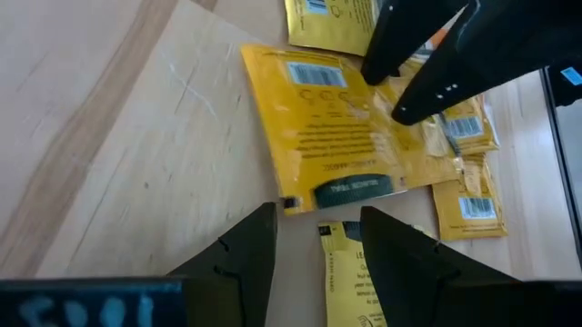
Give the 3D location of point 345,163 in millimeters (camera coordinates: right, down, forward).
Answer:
(22, -1, 125)

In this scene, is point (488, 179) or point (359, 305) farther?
point (488, 179)

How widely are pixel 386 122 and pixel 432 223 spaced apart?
0.059m

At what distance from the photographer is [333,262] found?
0.114m

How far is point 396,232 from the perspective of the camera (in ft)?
0.268

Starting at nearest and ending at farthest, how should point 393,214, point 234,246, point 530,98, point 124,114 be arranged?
point 234,246 → point 124,114 → point 393,214 → point 530,98

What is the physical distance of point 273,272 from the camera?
103mm

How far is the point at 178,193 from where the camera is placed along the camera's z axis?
0.315 ft

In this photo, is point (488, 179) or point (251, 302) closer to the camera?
point (251, 302)

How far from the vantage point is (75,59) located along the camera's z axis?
9.2 cm

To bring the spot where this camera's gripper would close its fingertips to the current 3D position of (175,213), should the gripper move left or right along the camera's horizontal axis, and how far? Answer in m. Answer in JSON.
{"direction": "left", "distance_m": 0.048}

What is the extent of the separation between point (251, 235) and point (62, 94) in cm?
7.1

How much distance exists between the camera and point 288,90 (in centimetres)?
12.2

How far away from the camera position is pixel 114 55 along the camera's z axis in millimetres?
98

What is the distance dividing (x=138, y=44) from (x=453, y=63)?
4.36 inches

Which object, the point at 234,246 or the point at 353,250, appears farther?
the point at 353,250

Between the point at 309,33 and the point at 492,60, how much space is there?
0.257ft

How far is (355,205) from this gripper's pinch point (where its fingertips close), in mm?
28

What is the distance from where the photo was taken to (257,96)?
0.116m

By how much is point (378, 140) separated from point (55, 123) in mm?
122

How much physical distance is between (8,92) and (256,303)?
0.297ft

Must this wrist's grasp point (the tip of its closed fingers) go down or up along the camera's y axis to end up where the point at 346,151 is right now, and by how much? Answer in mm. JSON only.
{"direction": "up", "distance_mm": 25}

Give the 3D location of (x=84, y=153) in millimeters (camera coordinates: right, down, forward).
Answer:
(-62, -4, 86)

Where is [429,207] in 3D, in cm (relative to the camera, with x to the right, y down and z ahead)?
(7.2, 2.2, 15.6)

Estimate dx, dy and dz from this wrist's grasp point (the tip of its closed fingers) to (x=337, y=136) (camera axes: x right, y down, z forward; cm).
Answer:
(0.9, -3.2, 1.7)

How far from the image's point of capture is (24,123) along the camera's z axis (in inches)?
3.20

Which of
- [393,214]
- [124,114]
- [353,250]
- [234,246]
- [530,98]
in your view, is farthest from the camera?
[530,98]
